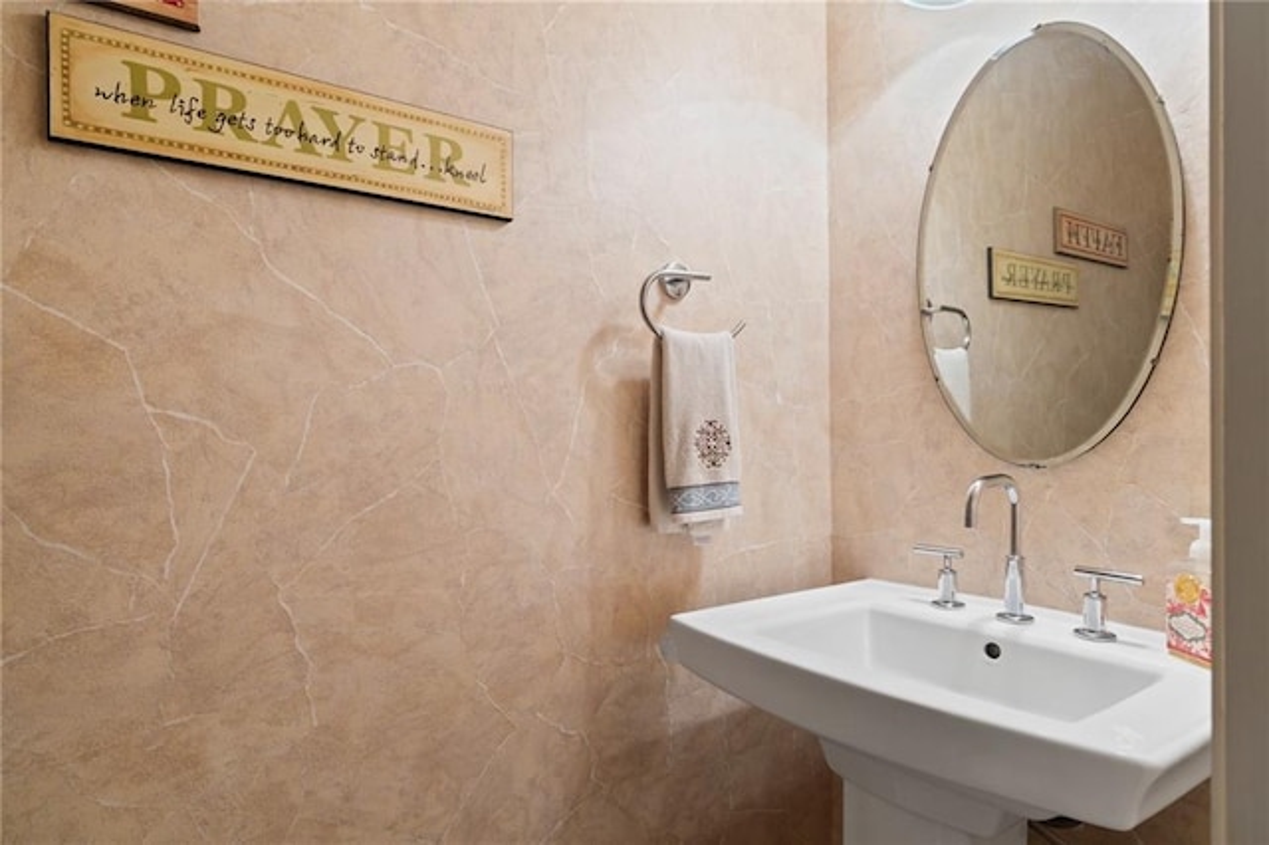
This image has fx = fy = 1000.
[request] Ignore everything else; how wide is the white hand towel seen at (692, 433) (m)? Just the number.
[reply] 0.14
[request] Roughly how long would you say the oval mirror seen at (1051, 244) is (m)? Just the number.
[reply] 0.70
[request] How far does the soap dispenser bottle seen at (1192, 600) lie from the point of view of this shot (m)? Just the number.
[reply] 1.33
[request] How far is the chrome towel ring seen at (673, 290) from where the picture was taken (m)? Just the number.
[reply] 1.67
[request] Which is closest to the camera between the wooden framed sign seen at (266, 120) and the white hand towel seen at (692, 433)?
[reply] wooden framed sign
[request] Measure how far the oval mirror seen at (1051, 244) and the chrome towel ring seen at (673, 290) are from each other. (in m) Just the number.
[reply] 0.61
